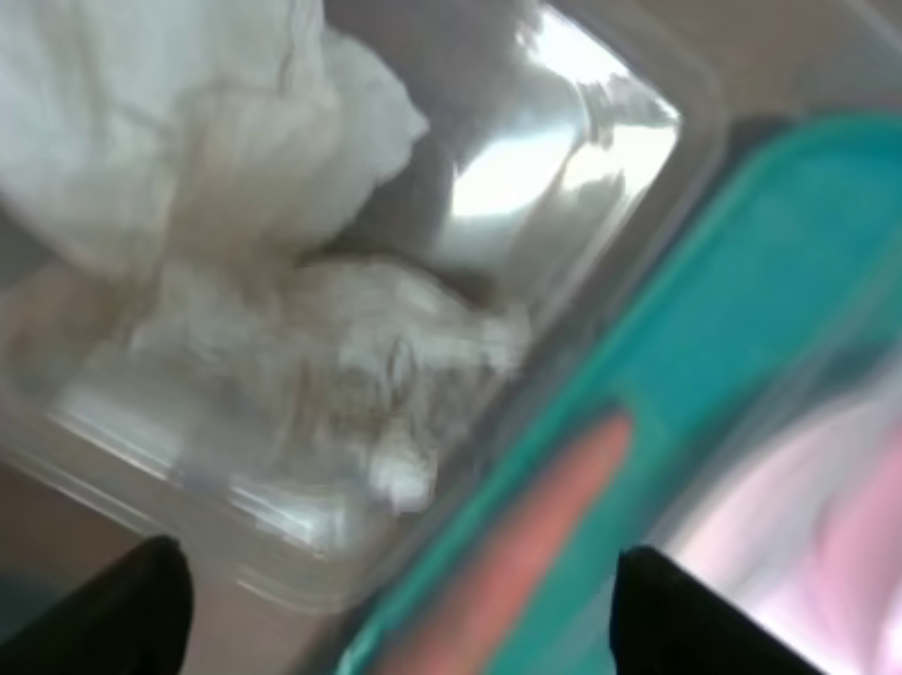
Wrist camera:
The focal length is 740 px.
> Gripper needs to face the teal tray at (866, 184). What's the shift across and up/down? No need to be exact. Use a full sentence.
Centering the claw on the teal tray at (866, 184) means moving it 0.13 m right and 0.02 m up.
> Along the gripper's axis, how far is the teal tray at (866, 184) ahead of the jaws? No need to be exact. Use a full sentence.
Ignoring sideways offset, the teal tray at (866, 184) is ahead of the fingertips along the gripper's axis by 0.13 m.
